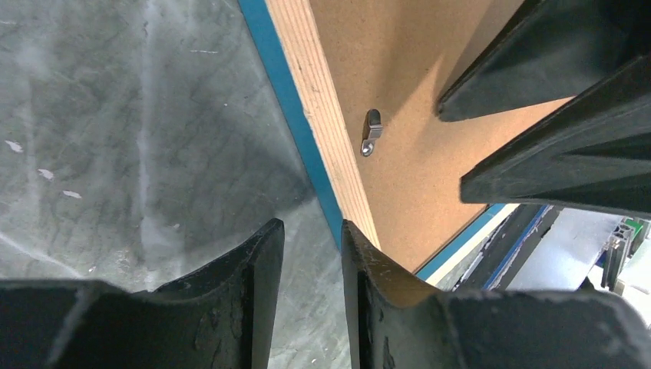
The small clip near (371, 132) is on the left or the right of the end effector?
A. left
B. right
B
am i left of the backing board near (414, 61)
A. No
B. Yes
B
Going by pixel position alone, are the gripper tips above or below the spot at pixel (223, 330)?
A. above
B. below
A
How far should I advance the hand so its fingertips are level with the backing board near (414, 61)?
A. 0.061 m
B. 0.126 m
A
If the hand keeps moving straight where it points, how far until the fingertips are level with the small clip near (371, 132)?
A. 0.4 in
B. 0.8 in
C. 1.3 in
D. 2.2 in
C
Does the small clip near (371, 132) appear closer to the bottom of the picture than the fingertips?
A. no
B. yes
A
